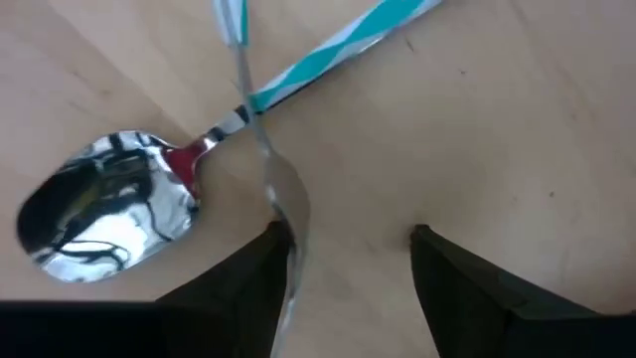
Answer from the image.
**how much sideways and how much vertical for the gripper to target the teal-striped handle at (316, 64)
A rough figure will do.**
left 1 cm, up 5 cm

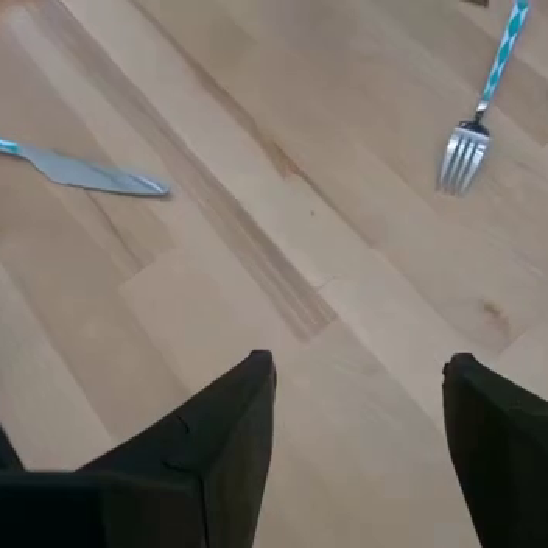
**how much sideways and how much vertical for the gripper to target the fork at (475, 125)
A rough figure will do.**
right 10 cm, up 4 cm

